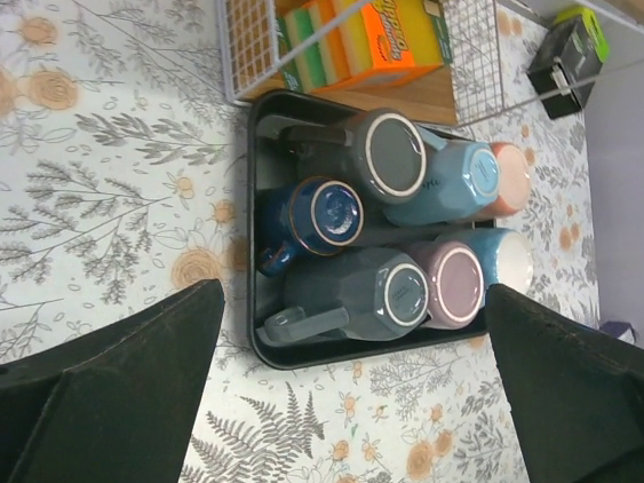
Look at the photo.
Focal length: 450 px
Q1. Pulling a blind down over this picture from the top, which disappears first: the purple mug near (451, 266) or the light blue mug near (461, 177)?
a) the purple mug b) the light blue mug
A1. b

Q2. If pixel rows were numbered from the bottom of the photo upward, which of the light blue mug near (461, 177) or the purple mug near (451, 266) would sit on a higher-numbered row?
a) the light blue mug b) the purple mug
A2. a

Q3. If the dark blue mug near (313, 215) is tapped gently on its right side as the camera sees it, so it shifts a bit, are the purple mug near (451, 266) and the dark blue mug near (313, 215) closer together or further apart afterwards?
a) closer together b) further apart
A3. b

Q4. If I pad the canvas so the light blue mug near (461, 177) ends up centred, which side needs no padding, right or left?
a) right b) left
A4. b

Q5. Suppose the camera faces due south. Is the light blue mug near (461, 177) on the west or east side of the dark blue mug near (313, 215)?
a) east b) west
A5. b

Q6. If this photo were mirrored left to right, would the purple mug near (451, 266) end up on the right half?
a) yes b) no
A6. b

